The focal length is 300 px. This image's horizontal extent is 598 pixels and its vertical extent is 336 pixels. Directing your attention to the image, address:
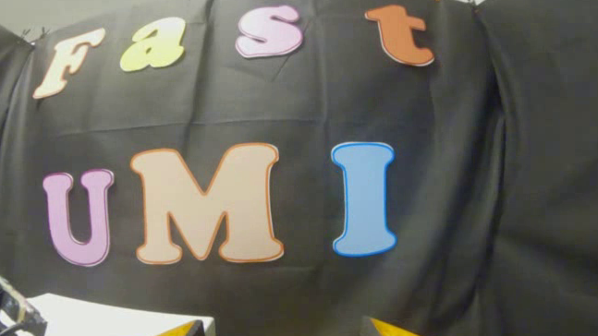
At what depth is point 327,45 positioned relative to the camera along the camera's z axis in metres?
0.809

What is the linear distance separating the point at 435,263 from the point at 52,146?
124.2 cm

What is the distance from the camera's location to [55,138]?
2.403ft

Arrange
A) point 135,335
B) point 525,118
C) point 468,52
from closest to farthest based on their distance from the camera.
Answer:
point 135,335 → point 525,118 → point 468,52

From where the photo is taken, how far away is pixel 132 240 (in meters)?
0.674

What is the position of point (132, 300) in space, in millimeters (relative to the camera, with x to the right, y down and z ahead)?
(-454, 401, 641)

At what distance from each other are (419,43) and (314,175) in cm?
60.0

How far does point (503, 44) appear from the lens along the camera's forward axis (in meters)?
0.762

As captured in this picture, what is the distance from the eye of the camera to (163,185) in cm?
70.6

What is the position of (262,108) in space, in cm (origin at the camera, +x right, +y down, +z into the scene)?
(-9.3, -18.0, 76.8)

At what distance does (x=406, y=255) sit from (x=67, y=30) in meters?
1.610

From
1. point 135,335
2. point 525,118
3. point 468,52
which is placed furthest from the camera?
point 468,52

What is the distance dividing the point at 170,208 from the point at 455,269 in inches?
31.19

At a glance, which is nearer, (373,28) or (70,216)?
(70,216)

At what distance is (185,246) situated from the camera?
0.683 metres

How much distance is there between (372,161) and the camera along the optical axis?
2.432 feet

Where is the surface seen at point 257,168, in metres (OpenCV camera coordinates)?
(-0.102, 0.001, 0.730)

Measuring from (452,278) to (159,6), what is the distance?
1419 mm

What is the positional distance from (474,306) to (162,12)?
151.6 cm

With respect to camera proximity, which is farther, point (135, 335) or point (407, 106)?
point (407, 106)

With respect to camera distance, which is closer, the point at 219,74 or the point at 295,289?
the point at 295,289

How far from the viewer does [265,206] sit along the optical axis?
71.2 centimetres

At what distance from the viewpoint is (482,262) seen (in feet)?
2.281
